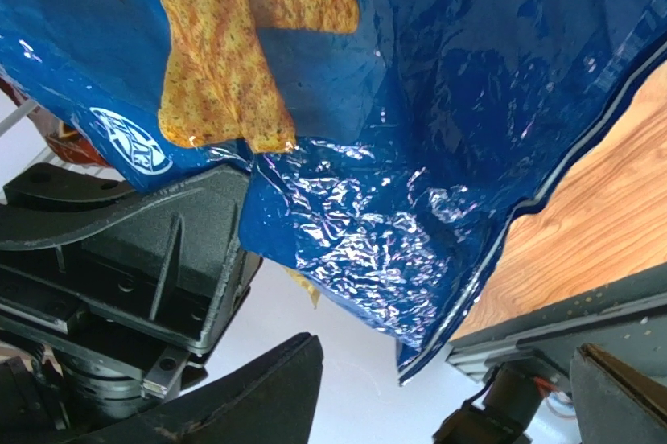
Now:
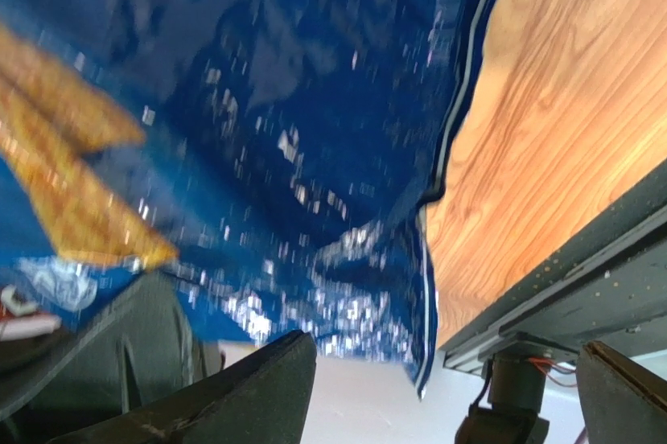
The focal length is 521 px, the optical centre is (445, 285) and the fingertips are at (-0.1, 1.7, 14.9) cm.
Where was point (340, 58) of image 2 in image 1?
[538, 43]
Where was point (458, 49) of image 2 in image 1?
[615, 87]
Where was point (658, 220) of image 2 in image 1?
out of view
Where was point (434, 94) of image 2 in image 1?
[580, 113]
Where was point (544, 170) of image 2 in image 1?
[633, 209]
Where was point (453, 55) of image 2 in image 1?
[611, 89]
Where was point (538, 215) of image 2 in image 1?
[608, 247]
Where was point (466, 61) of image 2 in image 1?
[615, 99]
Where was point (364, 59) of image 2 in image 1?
[553, 55]
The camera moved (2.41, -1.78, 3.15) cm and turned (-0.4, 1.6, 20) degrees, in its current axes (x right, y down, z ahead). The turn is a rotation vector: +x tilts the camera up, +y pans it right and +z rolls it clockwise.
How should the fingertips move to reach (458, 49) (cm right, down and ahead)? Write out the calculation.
In image 1: (615, 87)
Lens distortion: small
Corrected for the turn = (615, 87) rotated by (0.4, -1.6, -20) degrees = (522, 41)
Disparity in x = 522 − 458 = 64 px
Pixels from centre = 522 − 445 = 77 px
Depth = (focal length × move right − pixels from centre × move ahead) ÷ disparity = (521 × 2.41 − 77 × 3.15) ÷ 64 = (1255.61 − 242.55) ÷ 64 = 1013.06 ÷ 64 = 15.8 cm
Right of the camera = (x − centre x) × depth ÷ focal length = (458 − 445) × 15.8 ÷ 521 = 0.4 cm
Down from the camera = (y − centre y) × depth ÷ focal length = (49 − 285) × 15.8 ÷ 521 = -7.2 cm
Offset = (right, down, depth) − fingertips = (0.4, -7.2, 15.8) − (-0.1, 1.7, 14.9) = (0.5, -8.9, 0.9) cm
Would the fingertips close on that exact spot? no
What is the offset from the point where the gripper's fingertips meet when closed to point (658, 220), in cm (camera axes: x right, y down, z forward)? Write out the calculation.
In image 1: out of view, so can't triangulate
Depth by eye ≈ 25.4 cm
Right of the camera = (x − centre x) × depth ÷ focal length = (658 − 445) × 25.4 ÷ 521 = 10.4 cm
Down from the camera = (y − centre y) × depth ÷ focal length = (220 − 285) × 25.4 ÷ 521 = -3.2 cm
Offset = (right, down, depth) − fingertips = (10.4, -3.2, 25.4) − (-0.1, 1.7, 14.9) = (10.5, -4.9, 10.5) cm
Would the fingertips close on that exact spot? no
